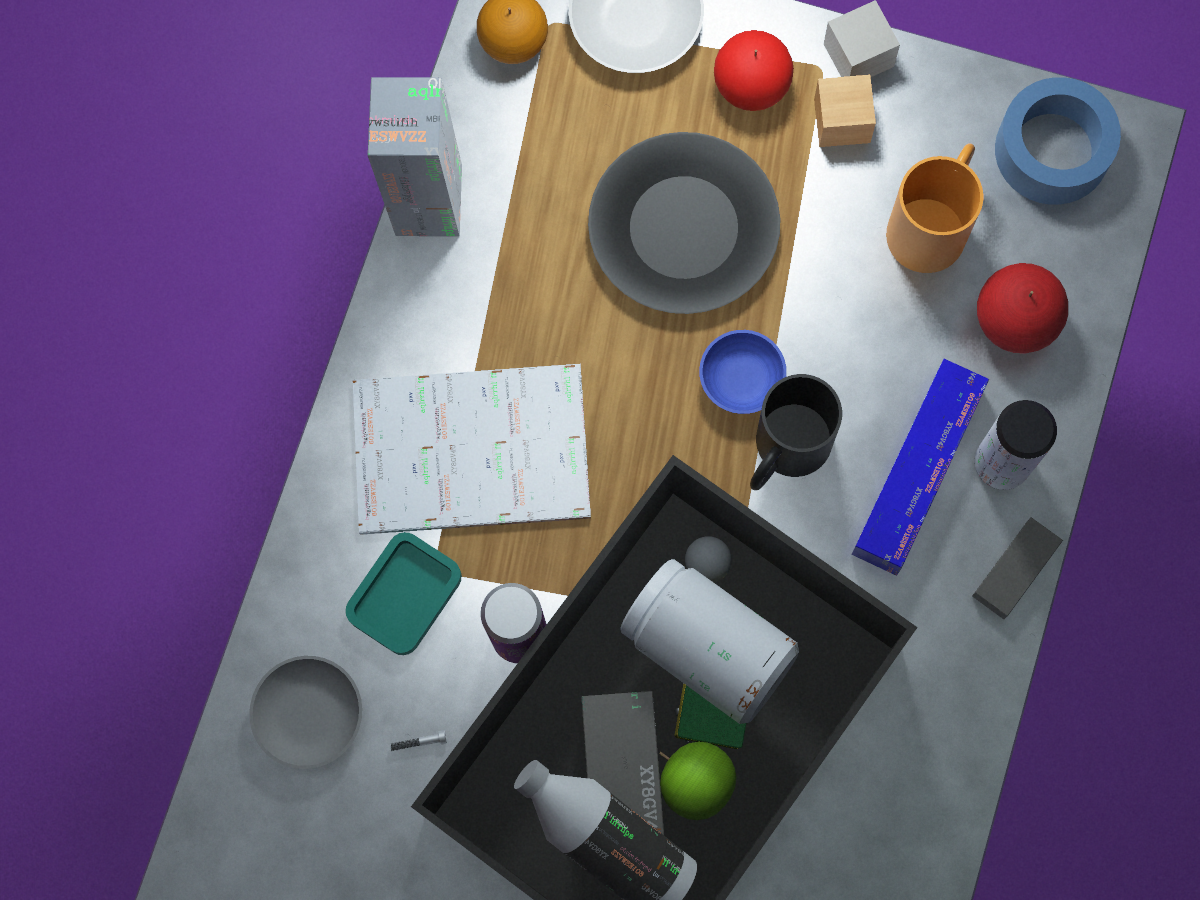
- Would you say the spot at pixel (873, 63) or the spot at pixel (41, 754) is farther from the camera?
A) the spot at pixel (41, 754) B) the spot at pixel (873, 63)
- A) the spot at pixel (41, 754)
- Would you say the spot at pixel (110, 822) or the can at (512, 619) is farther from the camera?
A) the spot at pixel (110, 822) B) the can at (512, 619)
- A) the spot at pixel (110, 822)
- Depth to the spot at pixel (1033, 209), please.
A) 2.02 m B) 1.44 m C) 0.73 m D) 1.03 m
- A) 2.02 m
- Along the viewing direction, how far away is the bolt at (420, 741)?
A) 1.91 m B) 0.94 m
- A) 1.91 m
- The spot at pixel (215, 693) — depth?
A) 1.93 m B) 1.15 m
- A) 1.93 m
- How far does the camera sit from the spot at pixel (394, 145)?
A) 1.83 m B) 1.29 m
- A) 1.83 m
